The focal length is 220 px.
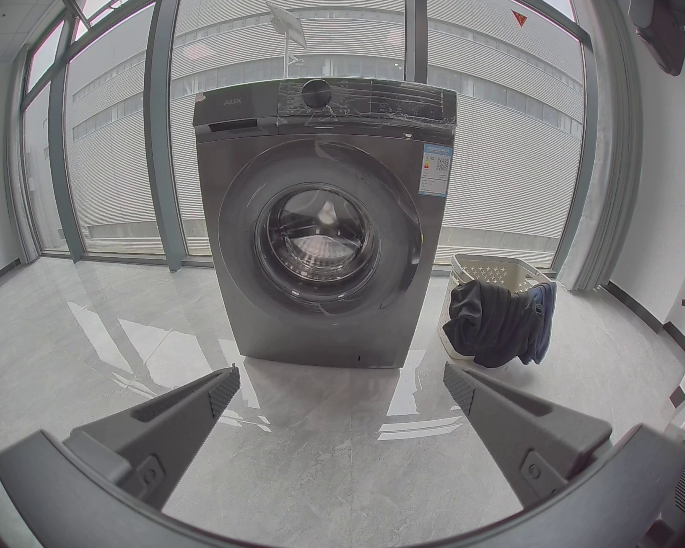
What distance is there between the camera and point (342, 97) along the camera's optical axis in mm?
345

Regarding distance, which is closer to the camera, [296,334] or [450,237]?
[296,334]

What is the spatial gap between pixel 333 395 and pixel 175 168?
1520mm

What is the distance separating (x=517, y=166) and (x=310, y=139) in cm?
144.0

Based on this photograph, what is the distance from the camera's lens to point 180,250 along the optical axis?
1.280m

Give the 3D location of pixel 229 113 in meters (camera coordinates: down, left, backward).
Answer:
(-0.334, 0.237, -0.356)

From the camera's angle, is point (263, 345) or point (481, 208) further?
point (481, 208)

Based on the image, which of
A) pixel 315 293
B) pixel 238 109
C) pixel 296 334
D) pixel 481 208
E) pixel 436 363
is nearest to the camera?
pixel 238 109

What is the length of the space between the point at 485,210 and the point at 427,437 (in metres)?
1.311

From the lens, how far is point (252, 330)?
661 millimetres

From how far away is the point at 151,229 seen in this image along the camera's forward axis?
1240 mm

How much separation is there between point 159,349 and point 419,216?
1049mm

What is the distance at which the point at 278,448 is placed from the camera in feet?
1.594

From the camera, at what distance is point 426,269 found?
53.3 cm

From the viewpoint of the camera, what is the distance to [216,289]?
112.2 cm

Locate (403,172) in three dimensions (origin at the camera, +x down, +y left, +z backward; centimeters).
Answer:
(-21.0, -12.9, -42.1)

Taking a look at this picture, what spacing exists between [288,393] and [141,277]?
1.341m

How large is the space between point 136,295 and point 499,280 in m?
1.909

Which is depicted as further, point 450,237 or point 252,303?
point 450,237

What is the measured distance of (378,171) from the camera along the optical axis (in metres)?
0.423

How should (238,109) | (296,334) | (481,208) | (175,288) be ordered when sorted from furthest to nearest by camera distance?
(481,208)
(175,288)
(296,334)
(238,109)

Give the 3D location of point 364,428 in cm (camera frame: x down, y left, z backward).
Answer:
(44.4, -6.6, -55.6)

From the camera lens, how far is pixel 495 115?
3.061ft
